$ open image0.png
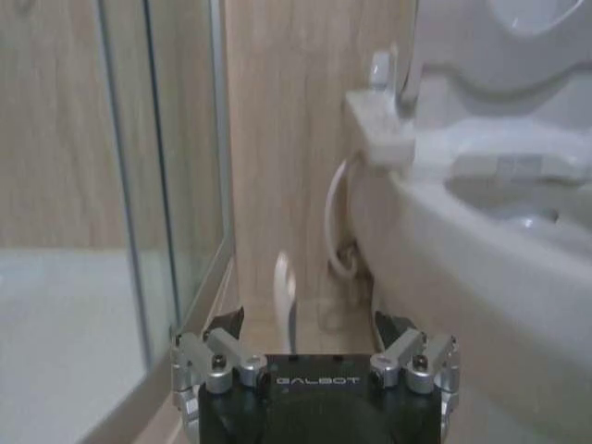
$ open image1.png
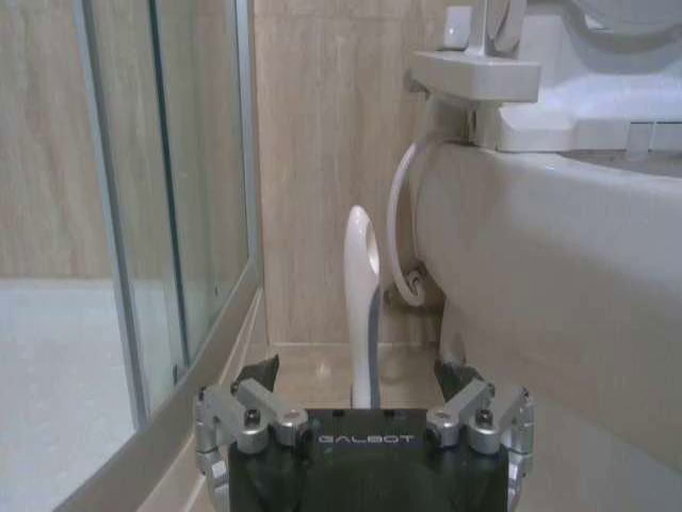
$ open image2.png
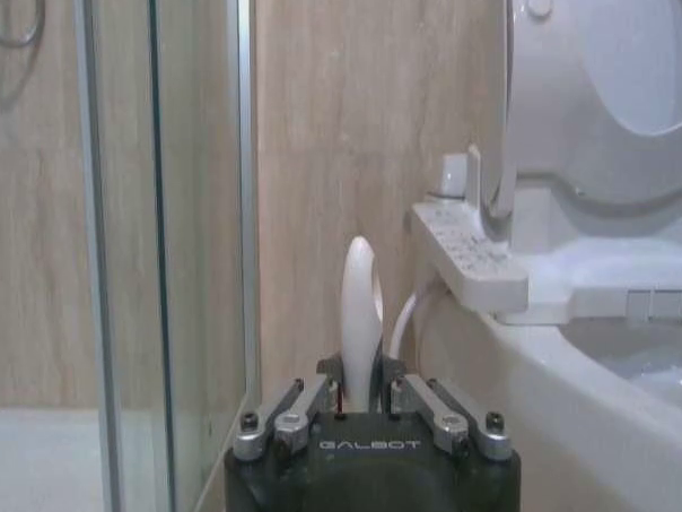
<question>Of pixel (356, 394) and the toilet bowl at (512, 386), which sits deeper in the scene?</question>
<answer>The toilet bowl at (512, 386) is further.</answer>
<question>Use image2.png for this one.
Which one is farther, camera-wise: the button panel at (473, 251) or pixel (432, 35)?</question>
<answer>Probably pixel (432, 35).</answer>
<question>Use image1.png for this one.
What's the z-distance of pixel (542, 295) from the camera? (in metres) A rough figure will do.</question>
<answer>Close to 0.38 m.</answer>
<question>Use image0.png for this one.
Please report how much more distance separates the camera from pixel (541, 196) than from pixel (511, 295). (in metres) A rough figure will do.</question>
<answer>My estimate is 0.22 m.</answer>
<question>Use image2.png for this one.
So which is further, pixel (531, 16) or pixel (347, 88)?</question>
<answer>Pixel (347, 88) is deeper.</answer>
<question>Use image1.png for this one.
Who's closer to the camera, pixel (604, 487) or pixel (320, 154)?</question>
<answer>I'd say pixel (604, 487).</answer>
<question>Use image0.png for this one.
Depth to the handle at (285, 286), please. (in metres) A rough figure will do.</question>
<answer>It's roughly 0.32 m from the lens.</answer>
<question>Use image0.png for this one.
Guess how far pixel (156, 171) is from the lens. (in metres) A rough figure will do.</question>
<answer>Depth: 0.53 m.</answer>
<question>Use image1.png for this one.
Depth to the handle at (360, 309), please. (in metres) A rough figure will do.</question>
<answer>Roughly 0.22 m from the viewpoint.</answer>
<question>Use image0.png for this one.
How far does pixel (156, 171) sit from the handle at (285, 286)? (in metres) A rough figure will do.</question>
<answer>Estimated: 0.34 m.</answer>
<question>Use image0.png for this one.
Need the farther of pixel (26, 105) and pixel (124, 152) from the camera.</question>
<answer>Pixel (26, 105) lies farther out.</answer>
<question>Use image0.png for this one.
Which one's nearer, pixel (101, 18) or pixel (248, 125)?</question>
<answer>Pixel (101, 18) is nearer.</answer>
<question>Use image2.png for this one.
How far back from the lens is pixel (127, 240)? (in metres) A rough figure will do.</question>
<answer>About 0.42 m.</answer>
